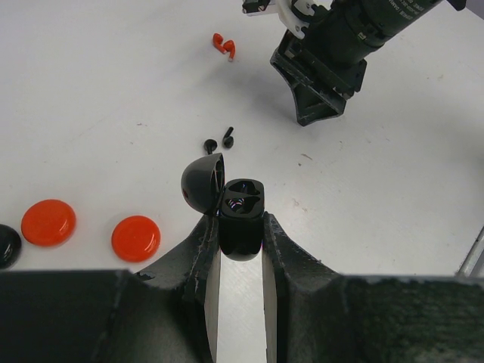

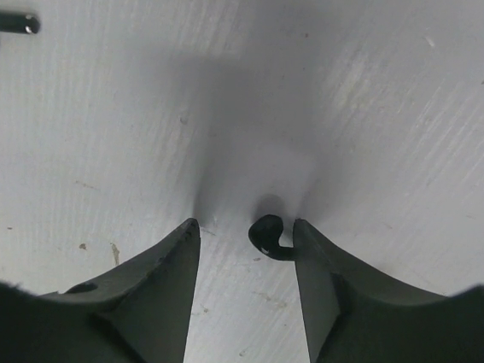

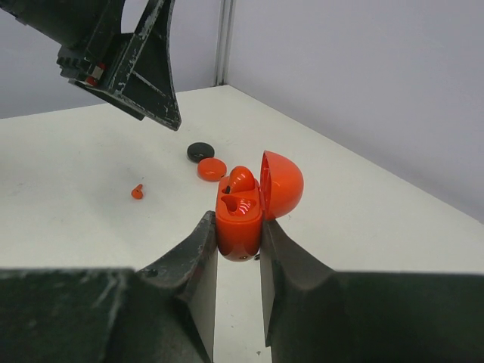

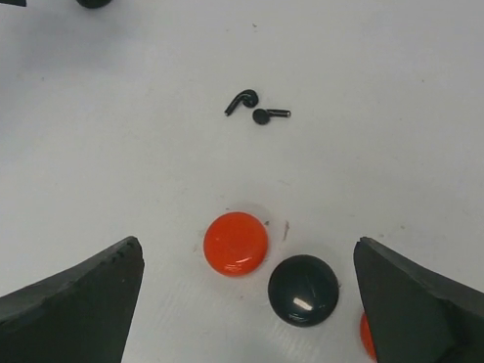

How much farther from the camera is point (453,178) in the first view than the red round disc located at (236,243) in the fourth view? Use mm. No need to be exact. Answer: 136
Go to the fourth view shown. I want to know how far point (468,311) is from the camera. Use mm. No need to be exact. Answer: 75
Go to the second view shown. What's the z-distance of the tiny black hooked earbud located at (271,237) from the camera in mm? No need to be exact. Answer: 149
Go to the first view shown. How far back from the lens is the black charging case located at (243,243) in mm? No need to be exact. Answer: 131
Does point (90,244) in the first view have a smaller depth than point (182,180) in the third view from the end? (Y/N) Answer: N.
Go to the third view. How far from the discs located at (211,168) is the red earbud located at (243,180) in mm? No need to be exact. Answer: 351
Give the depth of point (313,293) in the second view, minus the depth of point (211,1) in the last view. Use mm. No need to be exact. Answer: -314
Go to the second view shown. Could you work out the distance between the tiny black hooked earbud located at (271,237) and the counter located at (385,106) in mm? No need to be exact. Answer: 72
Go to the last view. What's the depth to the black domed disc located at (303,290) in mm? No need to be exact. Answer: 252
